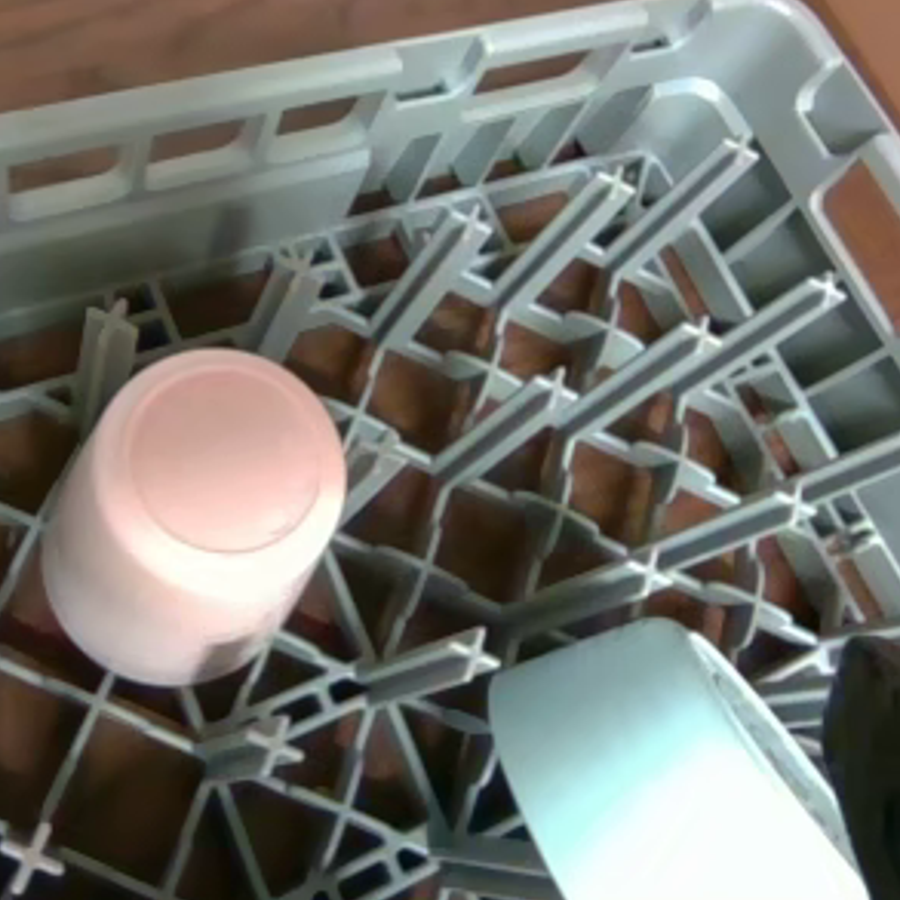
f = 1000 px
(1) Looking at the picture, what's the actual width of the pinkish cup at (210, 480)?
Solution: 2.2 in
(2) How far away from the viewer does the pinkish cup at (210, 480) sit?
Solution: 8.5 in
